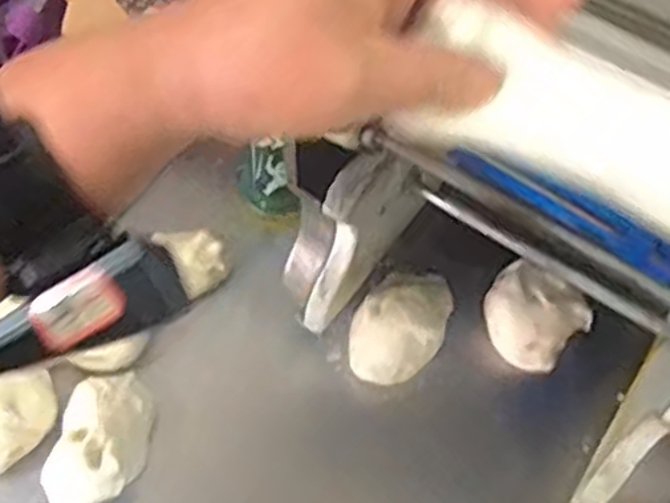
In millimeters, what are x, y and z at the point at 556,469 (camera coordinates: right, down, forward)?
(154, 152, 611)

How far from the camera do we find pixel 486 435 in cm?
61.6

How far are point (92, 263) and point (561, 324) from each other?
0.43 metres

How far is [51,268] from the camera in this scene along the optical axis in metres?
0.28

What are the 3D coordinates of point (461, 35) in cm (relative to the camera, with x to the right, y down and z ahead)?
(4.0, -6.9, 26.8)

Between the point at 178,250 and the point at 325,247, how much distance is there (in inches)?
5.16

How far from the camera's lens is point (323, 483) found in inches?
23.78

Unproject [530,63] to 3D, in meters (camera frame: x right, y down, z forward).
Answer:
(0.063, -0.061, 0.275)

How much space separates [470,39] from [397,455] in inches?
16.09

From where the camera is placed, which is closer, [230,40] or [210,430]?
[230,40]

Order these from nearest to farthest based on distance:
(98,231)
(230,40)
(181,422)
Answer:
1. (230,40)
2. (98,231)
3. (181,422)

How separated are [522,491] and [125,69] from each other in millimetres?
463

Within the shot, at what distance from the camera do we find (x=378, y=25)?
27.0 cm

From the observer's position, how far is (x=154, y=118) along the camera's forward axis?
26.0cm

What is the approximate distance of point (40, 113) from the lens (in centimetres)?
25.6

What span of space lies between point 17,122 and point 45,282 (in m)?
0.06

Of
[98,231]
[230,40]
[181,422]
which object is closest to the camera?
[230,40]

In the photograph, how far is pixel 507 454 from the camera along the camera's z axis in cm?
61.3

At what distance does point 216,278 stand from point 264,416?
0.11m

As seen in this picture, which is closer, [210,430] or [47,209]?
[47,209]

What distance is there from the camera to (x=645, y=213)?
27.6cm

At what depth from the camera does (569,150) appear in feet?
0.92

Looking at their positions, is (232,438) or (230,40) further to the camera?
(232,438)
